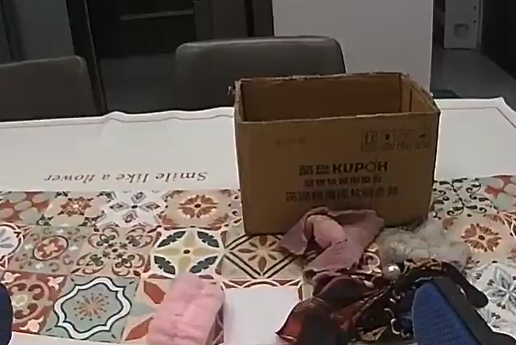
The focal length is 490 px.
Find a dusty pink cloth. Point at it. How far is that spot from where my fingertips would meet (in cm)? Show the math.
Where the fingertips would meet: at (211, 270), depth: about 13.1 cm
Dusty pink cloth: at (180, 331), depth: about 41.7 cm
Ahead = object depth - fingertip depth = 41.7 - 13.1 = 28.6 cm
Right of the fingertips: about -2.9 cm
Down from the fingertips: about 13.6 cm
Distance = sqrt(ahead^2 + right^2 + down^2) = sqrt(28.6^2 + (-2.9)^2 + 13.6^2) = 31.8 cm
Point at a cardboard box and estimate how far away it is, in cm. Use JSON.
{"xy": [334, 142], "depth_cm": 52.6}
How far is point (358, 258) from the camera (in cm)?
50.2
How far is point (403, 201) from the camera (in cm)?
55.3
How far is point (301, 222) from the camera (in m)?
0.533
